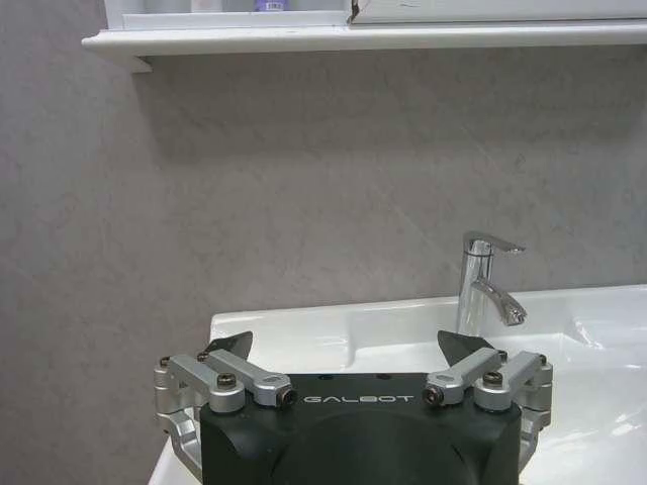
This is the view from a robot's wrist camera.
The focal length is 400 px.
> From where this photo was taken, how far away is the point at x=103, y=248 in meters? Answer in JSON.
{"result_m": 0.595}
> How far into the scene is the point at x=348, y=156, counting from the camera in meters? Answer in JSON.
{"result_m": 0.588}
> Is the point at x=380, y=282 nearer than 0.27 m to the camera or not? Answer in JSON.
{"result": false}
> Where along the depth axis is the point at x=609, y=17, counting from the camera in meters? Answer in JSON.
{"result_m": 0.469}
